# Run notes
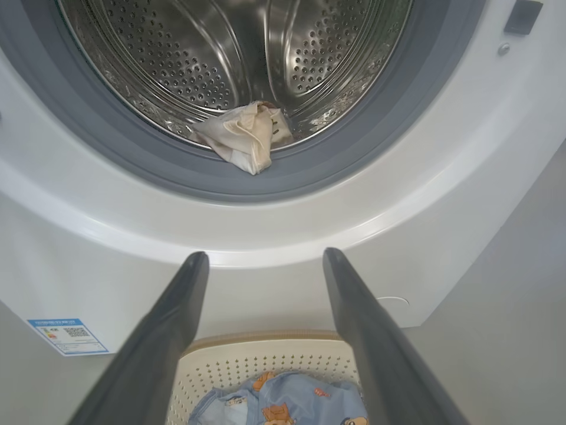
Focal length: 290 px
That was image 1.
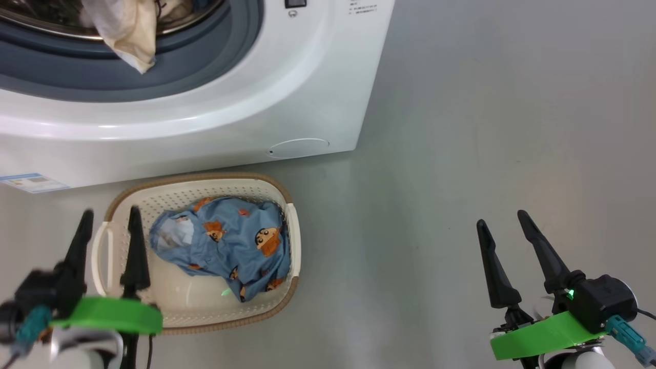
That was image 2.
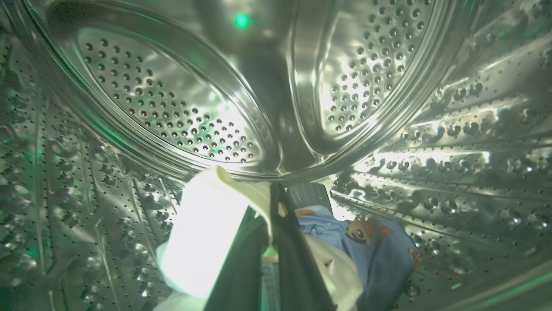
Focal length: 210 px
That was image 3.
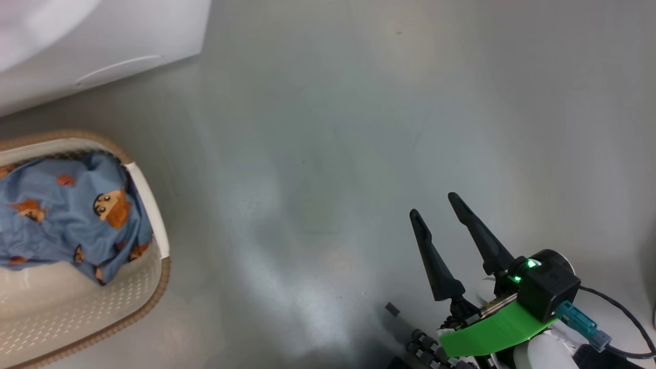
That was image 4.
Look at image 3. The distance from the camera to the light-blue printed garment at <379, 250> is 0.212 m.
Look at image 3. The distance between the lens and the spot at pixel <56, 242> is 0.192 m.
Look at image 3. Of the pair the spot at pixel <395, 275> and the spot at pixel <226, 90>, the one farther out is the spot at pixel <226, 90>.
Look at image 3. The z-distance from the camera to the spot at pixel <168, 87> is 0.301 m.
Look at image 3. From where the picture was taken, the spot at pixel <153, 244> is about 0.252 m away.
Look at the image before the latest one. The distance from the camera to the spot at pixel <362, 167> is 0.334 m.
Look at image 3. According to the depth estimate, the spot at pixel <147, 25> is 0.247 m from the camera.
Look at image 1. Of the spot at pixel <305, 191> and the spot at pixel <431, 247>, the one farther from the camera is the spot at pixel <431, 247>.
